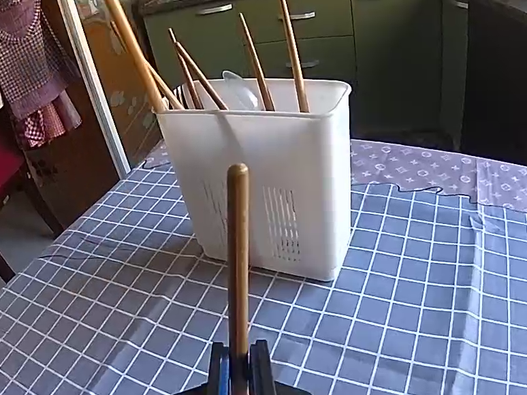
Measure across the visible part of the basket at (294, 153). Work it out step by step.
True size ~ 15.9 cm
Opposite edges: (253, 266), (254, 82)
Apparent size = sqrt((254 - 253)**2 + (266 - 82)**2) = 184 px
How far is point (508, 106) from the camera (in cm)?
105.2
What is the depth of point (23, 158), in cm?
148.6
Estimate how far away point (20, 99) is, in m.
1.171
